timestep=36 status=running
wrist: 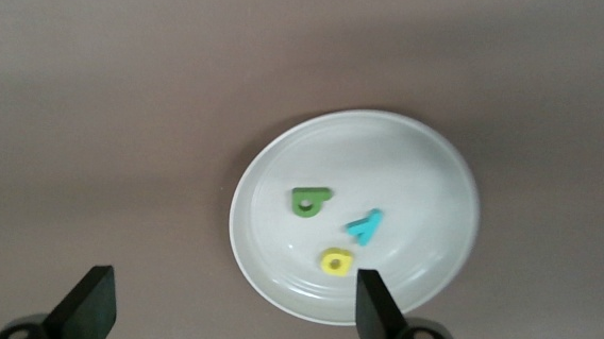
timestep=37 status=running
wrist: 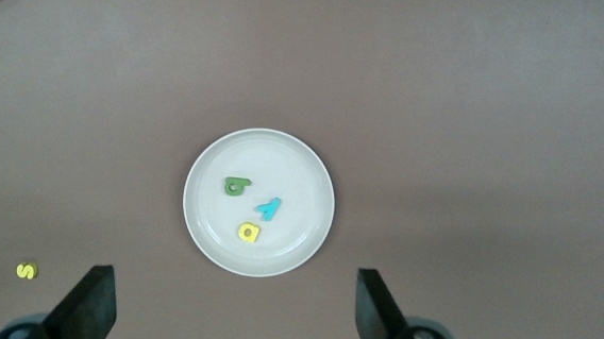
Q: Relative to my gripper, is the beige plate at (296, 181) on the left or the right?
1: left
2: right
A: 2: right
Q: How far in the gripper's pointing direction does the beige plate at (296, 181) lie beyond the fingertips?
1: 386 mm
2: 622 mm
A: 1: 386 mm
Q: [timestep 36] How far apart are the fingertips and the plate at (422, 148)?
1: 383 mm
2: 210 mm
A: 2: 210 mm
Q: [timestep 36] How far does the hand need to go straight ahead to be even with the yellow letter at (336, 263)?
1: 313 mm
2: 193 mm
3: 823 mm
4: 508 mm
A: 2: 193 mm
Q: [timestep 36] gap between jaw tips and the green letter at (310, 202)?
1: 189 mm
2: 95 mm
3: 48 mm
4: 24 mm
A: 1: 189 mm
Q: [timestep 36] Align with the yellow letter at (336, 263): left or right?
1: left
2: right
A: 2: right
